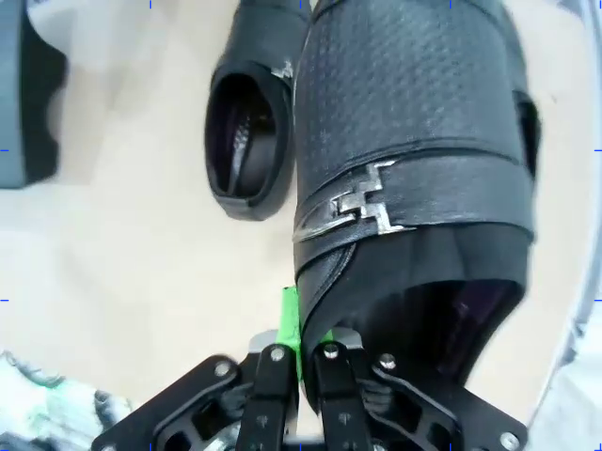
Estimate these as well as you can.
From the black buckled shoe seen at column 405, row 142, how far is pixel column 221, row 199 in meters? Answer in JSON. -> {"value_m": 0.174}
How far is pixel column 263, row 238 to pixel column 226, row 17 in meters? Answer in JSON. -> {"value_m": 0.251}
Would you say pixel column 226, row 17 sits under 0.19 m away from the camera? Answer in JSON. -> {"value": false}
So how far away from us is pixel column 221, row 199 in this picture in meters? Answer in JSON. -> {"value_m": 0.249}
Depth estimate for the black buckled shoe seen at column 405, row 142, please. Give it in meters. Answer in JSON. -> {"value_m": 0.101}
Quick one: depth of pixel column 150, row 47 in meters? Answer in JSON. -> {"value_m": 0.329}
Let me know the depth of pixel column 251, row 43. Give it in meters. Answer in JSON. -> {"value_m": 0.252}
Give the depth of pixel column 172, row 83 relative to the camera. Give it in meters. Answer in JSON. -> {"value_m": 0.334}
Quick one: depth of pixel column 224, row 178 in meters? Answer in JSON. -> {"value_m": 0.272}
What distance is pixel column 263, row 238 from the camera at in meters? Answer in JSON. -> {"value_m": 0.353}
